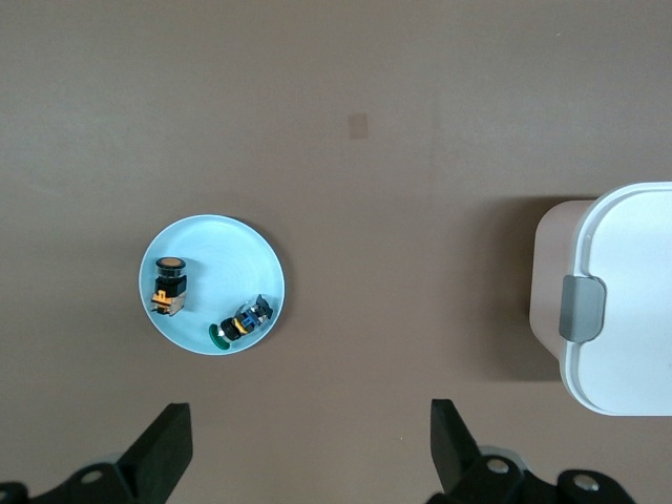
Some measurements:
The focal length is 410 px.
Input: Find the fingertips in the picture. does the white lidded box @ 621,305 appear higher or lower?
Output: higher
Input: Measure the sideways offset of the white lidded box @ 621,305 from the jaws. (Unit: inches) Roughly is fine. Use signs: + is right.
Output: 11
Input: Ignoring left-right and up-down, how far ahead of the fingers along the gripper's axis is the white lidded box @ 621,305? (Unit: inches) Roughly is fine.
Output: 9
